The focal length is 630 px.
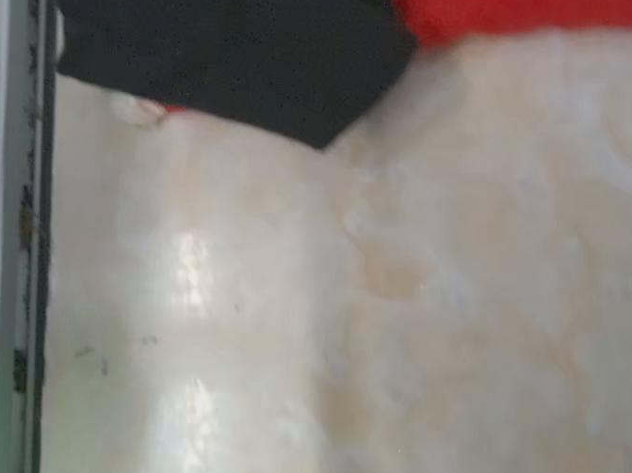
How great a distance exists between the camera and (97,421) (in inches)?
7.63

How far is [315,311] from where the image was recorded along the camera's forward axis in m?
0.184

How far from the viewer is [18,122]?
211 mm

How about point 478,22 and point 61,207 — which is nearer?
point 478,22

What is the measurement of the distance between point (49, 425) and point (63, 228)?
0.055 meters

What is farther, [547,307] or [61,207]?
[61,207]

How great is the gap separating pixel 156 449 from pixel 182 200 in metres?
0.067

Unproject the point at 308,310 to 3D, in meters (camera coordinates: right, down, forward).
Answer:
(-0.003, 0.019, 0.184)

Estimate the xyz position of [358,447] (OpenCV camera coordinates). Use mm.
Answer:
(11, 51, 178)

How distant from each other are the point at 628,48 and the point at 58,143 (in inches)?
6.99

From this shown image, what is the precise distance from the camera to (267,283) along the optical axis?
187mm

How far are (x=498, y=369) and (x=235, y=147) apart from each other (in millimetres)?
95

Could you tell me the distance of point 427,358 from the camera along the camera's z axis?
0.577 ft

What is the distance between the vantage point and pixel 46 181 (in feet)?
0.683

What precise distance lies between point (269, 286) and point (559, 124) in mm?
92

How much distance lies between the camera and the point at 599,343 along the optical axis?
16.8 cm

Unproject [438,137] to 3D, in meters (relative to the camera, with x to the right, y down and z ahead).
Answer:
(0.035, -0.027, 0.181)

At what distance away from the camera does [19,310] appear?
7.98 inches

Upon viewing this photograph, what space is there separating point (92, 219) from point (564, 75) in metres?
0.148

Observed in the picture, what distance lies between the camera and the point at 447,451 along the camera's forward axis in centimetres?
17.3

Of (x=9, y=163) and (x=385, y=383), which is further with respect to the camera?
(x=9, y=163)
